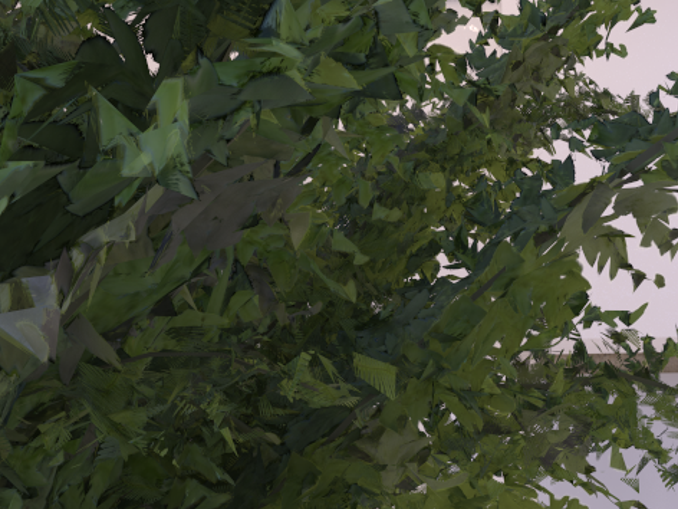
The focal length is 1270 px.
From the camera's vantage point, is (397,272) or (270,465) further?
(397,272)

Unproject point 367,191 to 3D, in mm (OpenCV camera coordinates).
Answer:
(5, -10, 207)

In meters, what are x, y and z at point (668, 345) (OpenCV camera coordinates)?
(0.07, 0.02, 0.26)

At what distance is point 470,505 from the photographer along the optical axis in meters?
0.24

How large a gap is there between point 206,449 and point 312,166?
0.05 meters

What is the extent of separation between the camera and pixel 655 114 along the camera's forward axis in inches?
8.7

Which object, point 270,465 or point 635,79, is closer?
point 270,465

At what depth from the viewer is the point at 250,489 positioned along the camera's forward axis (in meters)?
0.20

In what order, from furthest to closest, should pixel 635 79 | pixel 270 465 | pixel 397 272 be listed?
pixel 635 79 > pixel 397 272 > pixel 270 465

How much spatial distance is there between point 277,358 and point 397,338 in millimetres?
33

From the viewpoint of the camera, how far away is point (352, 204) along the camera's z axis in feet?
0.92

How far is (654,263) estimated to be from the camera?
6.11 meters

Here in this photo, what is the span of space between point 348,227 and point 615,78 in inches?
240

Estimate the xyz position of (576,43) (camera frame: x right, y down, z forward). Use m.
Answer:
(0.05, -0.04, 0.26)

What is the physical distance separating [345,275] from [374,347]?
0.02m

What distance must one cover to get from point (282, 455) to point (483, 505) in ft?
0.17

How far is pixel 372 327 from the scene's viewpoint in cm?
21

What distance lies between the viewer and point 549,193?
0.22m

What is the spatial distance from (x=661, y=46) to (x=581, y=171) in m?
0.72

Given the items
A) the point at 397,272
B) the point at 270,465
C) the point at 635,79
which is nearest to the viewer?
the point at 270,465

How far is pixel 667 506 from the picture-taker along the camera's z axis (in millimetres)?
2840

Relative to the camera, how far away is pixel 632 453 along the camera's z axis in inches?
112
